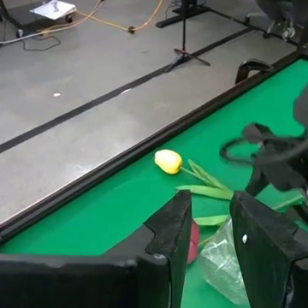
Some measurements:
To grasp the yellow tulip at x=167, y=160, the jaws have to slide left.
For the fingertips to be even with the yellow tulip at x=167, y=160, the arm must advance 32 cm.
